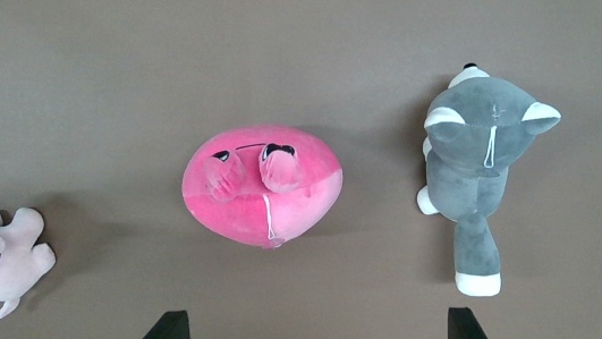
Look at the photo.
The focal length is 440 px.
Query: can u tell if the pink toy seen at 261,184 is left or right of gripper
Result: Left.
Query: remaining end effector advance to the pink toy seen at 261,184? [centimeters]
Result: 29.6 centimeters.
